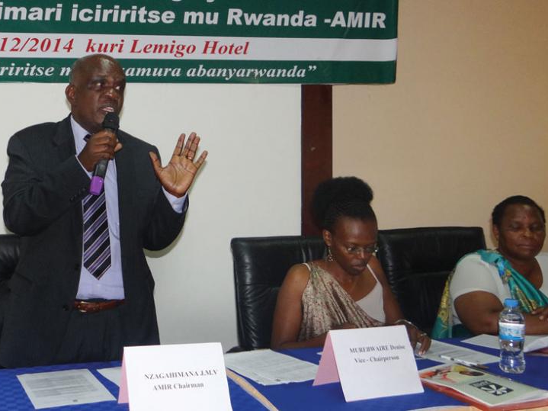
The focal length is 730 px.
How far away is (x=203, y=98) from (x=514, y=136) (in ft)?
5.89

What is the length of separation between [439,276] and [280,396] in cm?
152

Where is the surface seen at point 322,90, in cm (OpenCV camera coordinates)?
(24, -57, 358)

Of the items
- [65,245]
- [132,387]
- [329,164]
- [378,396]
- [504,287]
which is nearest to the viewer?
[132,387]

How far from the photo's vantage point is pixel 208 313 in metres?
3.45

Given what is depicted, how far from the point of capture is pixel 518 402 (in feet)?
5.67

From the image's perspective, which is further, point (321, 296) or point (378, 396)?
point (321, 296)

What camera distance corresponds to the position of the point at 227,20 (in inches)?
131

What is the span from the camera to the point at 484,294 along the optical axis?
2674 millimetres

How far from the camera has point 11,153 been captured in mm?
2248

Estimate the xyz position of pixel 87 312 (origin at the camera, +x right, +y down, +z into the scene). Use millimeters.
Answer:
(-577, 330, 2240)

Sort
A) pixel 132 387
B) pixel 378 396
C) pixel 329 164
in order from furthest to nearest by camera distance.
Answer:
pixel 329 164 > pixel 378 396 > pixel 132 387

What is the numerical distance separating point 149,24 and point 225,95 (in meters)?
0.48

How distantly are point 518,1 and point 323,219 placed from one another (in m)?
2.04

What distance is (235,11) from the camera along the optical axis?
333cm

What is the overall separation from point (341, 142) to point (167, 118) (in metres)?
0.90

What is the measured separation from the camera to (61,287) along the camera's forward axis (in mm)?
2185

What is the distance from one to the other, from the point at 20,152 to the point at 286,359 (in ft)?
3.38

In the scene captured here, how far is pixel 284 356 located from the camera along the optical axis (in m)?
2.15

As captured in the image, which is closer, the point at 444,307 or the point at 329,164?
the point at 444,307

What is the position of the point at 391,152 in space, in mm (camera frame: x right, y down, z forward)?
(610, -277, 3782)

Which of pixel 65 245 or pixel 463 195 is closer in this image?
pixel 65 245

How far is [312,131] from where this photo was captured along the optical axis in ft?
11.8
